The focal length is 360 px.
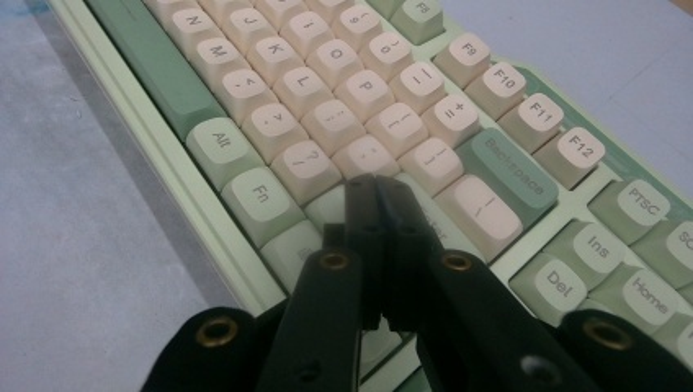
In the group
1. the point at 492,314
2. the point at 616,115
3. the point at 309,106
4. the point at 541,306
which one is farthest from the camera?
the point at 616,115

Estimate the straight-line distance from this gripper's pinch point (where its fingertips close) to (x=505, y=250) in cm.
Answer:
4.6

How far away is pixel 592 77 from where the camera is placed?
0.703 ft

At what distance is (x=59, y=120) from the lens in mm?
139

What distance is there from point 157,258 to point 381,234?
8.6cm

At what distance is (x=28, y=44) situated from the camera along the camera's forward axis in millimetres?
154

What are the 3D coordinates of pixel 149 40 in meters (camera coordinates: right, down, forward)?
(-0.072, -0.058, 0.130)

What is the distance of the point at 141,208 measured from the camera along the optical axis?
12.9cm

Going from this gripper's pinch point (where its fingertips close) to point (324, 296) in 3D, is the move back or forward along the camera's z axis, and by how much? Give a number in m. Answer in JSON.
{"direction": "back", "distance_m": 0.052}

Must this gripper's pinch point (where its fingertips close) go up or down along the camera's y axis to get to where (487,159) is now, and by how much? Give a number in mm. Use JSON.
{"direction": "up", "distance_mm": 19}

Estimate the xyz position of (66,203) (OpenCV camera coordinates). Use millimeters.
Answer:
(-99, 3, 125)

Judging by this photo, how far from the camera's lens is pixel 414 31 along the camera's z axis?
0.495ft

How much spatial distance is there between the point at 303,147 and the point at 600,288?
0.105m

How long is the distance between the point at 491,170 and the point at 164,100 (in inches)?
4.48

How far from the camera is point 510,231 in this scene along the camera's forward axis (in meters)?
0.113

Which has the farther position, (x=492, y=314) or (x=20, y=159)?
(x=20, y=159)

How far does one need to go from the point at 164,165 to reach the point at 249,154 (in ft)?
0.096

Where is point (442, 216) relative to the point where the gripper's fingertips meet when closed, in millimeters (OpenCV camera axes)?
(22, 0, 1)

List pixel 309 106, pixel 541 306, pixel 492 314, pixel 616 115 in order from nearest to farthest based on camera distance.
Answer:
pixel 492 314 → pixel 541 306 → pixel 309 106 → pixel 616 115

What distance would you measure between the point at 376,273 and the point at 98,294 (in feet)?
0.309

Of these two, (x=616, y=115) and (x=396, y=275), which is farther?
(x=616, y=115)

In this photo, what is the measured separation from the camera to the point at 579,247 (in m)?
0.112

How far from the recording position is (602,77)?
0.709ft

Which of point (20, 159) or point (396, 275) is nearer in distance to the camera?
point (396, 275)

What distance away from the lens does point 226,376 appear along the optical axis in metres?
0.050

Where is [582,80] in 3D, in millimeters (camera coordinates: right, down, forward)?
(142, -69, 211)

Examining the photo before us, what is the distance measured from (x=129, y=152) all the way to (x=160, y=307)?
6.3cm
